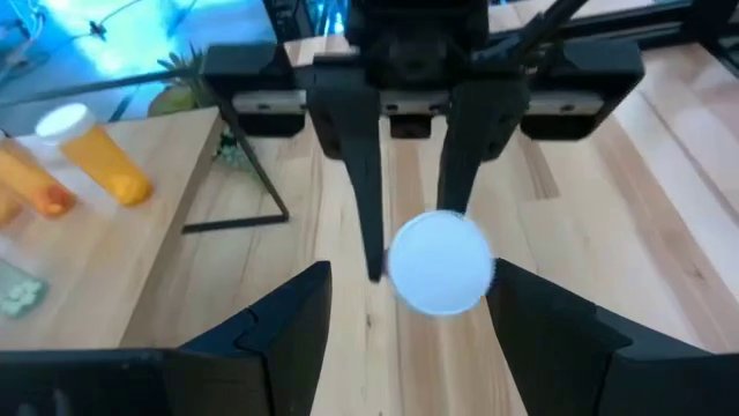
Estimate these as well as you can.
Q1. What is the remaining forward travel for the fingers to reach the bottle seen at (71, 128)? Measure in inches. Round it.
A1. 4 in.

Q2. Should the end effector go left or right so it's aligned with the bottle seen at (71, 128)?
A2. Left.

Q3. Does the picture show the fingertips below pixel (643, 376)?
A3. No.

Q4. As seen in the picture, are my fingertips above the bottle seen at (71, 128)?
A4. No.

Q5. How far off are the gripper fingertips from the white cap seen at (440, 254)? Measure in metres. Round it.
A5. 0.02 m.

